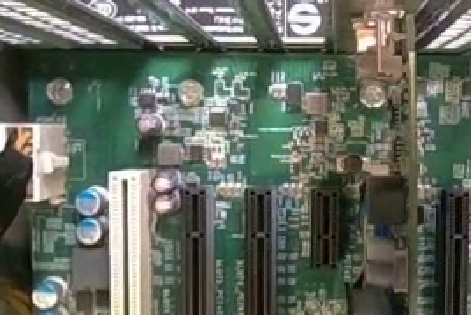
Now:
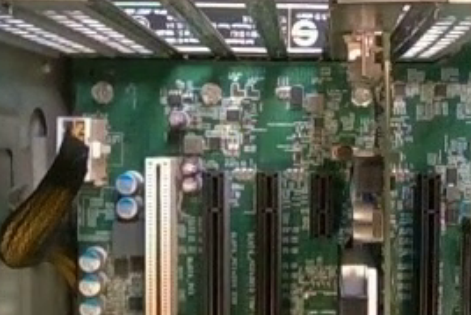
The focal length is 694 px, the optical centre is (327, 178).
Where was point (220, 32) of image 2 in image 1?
[195, 18]
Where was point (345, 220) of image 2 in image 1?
[353, 245]
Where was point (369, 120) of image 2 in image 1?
[383, 125]
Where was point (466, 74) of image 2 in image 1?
out of view
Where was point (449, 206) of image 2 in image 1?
out of view
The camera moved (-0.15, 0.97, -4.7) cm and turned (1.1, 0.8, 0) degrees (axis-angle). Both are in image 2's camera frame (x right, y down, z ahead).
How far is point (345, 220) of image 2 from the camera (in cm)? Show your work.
In image 1: (353, 245)
Lens distortion: small
With the camera's turn undone = (353, 245) rotated by (-1.1, -0.8, 0) degrees = (343, 258)
Parallax in y = 258 - 220 = 38 px
Pixels from centre = 258 - 178 = 80 px
Depth = (focal length * move down - pixels from centre * move ahead) / parallax = (694 * 0.97 - 80 * (-4.7)) / 38 = (673.18 - (-376)) / 38 = 1049.18 / 38 = 27.6 cm
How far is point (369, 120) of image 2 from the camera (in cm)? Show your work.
In image 1: (383, 125)
Lens distortion: small
With the camera's turn undone = (383, 125) rotated by (-1.1, -0.8, 0) degrees = (373, 138)
Parallax in y = 138 - 120 = 18 px
Pixels from centre = 138 - 178 = -40 px
Depth = (focal length * move down - pixels from centre * move ahead) / parallax = (694 * 0.97 - (-40) * (-4.7)) / 18 = (673.18 - 188) / 18 = 485.18 / 18 = 27.0 cm
